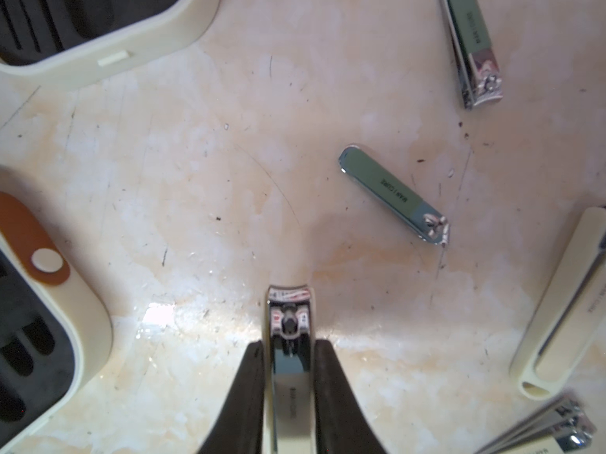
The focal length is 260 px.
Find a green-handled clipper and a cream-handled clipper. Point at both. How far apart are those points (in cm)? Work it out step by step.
Green-handled clipper: at (424, 219), depth ≈ 11.8 cm
Cream-handled clipper: at (571, 329), depth ≈ 11.8 cm
Gap in the image plane ≈ 8.1 cm
Depth gap = 11.8 - 11.8 = 0.0 cm
Straight-line distance = √(gap in the image plane² + depth gap²) = √(8.1² + 0.0²) = 8.1 cm
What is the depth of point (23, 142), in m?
0.128
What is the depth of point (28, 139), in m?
0.128
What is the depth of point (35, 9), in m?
0.112
